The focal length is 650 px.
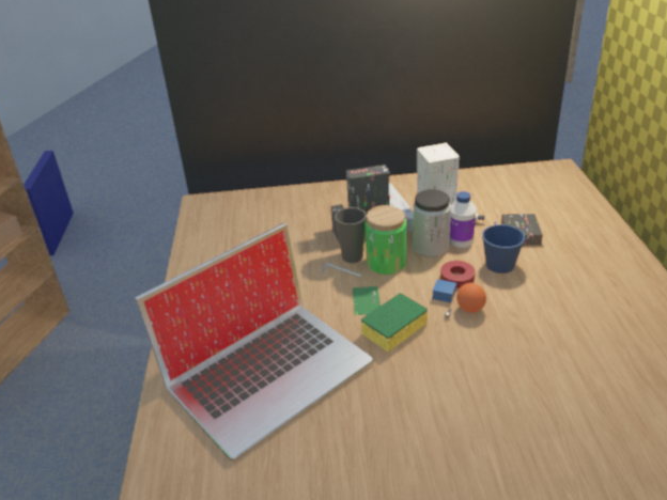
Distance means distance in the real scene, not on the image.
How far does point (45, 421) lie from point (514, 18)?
1.805 m

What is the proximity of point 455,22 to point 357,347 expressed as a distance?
0.918 m

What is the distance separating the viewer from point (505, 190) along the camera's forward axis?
5.377ft

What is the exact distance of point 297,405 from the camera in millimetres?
1093

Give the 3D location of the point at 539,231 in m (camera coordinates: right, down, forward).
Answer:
(0.450, -0.041, 1.437)

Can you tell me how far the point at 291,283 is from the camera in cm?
125.9

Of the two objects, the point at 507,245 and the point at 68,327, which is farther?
the point at 68,327

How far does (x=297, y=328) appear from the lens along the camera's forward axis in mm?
1247

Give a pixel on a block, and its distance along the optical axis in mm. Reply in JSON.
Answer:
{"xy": [444, 291], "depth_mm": 1296}

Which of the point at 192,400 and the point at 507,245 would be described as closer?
the point at 192,400

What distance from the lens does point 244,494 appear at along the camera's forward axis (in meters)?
0.976

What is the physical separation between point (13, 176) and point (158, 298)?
1.337 m

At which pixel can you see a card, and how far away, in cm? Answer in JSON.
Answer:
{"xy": [366, 299], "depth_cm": 132.3}

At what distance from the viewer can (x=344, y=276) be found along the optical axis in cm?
139.1

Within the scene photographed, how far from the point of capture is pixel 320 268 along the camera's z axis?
1417 mm

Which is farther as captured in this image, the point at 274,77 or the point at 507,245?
the point at 274,77

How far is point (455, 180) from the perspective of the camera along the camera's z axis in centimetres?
143.1

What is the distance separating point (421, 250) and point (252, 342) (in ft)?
1.419

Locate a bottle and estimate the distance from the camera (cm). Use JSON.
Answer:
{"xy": [462, 220], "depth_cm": 141.2}

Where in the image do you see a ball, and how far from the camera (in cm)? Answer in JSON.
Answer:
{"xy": [471, 298], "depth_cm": 123.9}

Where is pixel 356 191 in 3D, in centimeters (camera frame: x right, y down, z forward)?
(5.0, -12.8, 142.6)
